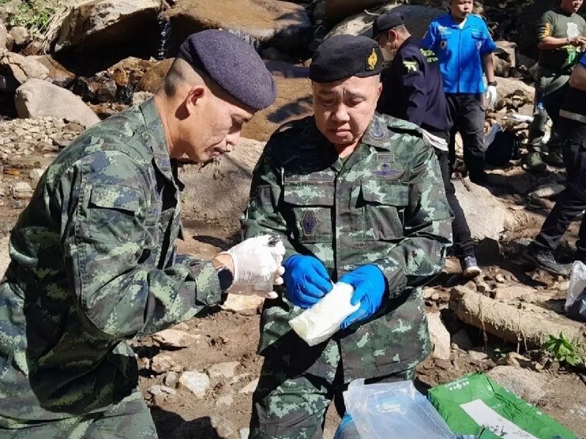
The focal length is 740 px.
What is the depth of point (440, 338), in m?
3.98
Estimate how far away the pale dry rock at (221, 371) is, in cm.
384.1
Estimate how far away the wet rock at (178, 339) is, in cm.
408.6
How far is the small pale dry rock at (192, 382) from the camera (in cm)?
369.9
